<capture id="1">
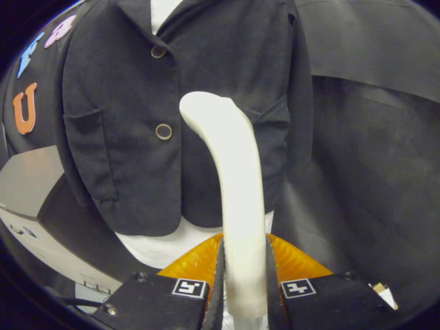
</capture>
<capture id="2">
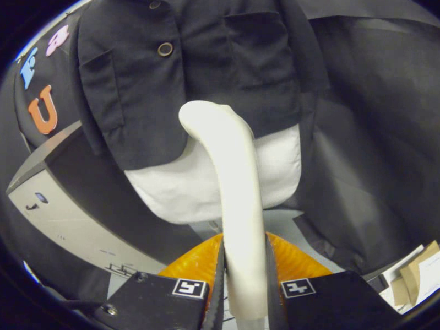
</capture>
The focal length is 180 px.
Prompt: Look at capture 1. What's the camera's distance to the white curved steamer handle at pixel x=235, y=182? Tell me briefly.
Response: Around 5.0 in.

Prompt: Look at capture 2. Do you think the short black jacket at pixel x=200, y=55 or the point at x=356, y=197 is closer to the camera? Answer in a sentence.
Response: The short black jacket at pixel x=200, y=55 is nearer the lens.

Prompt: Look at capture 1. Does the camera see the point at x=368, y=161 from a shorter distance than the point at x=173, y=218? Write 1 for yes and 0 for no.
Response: 0

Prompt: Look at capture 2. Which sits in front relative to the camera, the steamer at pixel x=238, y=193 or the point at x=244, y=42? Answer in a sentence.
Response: The steamer at pixel x=238, y=193 is closer.

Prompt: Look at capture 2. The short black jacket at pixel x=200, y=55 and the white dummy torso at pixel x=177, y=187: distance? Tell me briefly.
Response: Best guess: 9.4 in.

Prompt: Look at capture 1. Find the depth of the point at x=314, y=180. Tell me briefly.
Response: Looks like 23.9 in.

